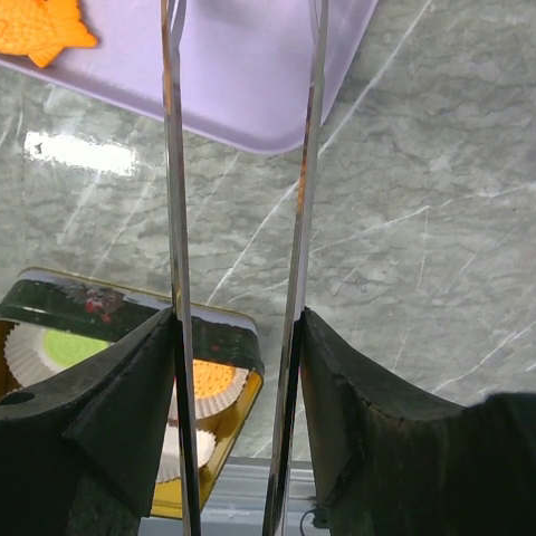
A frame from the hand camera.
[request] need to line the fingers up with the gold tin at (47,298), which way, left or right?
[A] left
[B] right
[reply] [A]
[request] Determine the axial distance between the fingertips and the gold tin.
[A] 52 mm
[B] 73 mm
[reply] [B]
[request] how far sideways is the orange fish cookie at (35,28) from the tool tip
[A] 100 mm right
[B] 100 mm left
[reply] [B]
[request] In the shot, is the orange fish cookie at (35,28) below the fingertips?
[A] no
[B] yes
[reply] [A]
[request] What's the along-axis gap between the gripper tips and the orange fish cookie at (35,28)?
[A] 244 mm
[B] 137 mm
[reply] [B]
